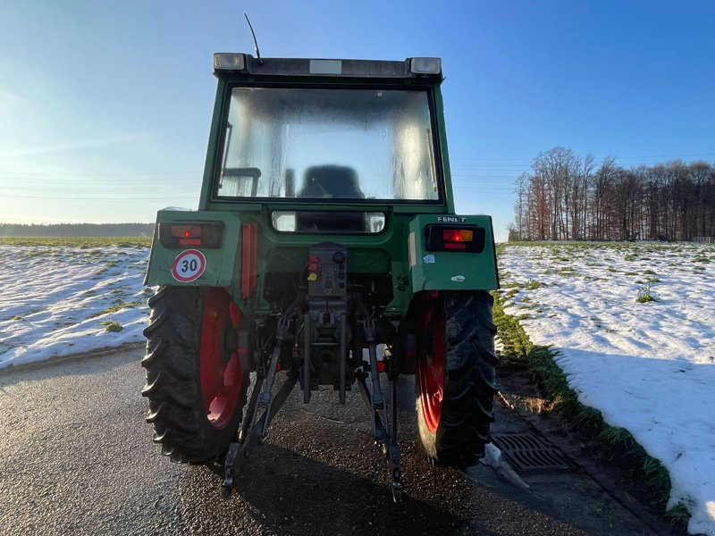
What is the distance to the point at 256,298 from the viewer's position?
2.86 m

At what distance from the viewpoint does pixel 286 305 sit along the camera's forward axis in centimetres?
320

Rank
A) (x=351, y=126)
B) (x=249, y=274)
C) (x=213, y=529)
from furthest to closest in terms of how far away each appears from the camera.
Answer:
(x=351, y=126) → (x=249, y=274) → (x=213, y=529)

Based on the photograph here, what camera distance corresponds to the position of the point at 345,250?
2.71 metres

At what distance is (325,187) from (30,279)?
11271 millimetres

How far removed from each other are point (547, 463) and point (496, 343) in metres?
2.71

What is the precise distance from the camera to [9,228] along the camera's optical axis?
5384 centimetres

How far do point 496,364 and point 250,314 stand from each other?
1.47 metres

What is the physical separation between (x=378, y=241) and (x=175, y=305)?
128cm

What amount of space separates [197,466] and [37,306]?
709 cm

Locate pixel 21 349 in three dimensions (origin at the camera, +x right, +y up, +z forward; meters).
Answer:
(-3.96, -0.97, 5.42)

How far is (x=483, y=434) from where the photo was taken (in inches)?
99.0

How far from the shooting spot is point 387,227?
9.76 ft

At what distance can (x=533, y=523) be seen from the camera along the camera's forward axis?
2.25m

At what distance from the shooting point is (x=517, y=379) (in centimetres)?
451

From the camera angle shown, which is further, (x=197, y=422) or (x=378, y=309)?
(x=378, y=309)

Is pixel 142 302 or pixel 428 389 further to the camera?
pixel 142 302

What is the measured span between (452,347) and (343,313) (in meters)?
0.64

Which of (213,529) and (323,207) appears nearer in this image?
(213,529)

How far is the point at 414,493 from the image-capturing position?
98.7 inches

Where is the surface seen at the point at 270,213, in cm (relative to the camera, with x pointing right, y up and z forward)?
(-56, 35, 293)

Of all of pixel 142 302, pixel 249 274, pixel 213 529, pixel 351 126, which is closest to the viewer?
pixel 213 529

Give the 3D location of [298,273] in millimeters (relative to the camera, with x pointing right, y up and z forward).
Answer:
(-396, -39, 3104)
